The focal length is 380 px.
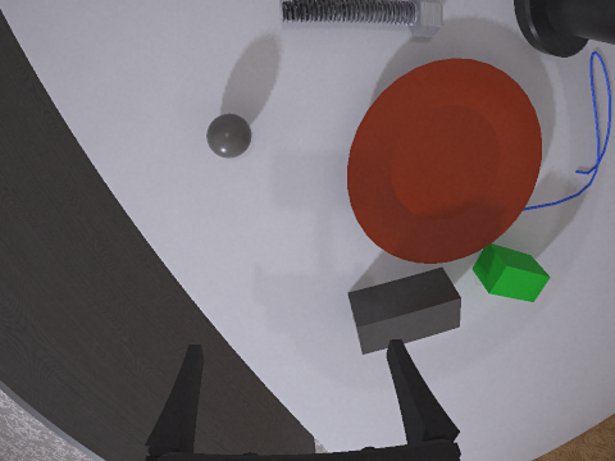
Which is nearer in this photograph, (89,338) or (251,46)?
(251,46)

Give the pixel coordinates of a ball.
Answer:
[228,136]

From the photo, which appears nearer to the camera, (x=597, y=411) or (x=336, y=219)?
(x=336, y=219)

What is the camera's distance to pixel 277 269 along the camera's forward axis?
37.9 cm

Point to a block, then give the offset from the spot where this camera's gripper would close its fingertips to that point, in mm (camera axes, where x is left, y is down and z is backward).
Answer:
(405, 309), offset (-101, 25, -205)

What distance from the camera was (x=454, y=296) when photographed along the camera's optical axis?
1.173 ft

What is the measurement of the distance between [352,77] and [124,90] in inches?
7.39

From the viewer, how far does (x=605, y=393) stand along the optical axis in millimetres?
666

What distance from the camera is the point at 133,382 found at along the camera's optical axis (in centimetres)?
52.7

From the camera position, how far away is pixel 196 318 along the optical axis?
818 mm

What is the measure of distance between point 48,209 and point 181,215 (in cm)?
31.8

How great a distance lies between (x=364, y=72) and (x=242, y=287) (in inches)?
9.42

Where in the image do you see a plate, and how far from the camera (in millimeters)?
(443,160), 331 millimeters

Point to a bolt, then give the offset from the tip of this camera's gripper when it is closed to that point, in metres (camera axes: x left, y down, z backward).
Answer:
(368, 10), offset (-0.051, -0.211, -0.089)

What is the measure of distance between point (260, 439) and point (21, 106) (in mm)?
881

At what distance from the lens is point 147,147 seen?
0.993 feet

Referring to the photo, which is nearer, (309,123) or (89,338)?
(309,123)

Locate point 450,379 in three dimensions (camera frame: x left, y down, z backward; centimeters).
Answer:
(-21.5, 22.0, -51.2)

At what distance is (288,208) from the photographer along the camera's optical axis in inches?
13.61

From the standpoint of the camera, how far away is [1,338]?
32.8 centimetres

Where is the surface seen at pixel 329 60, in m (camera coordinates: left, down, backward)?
(-0.019, -0.134, -0.283)
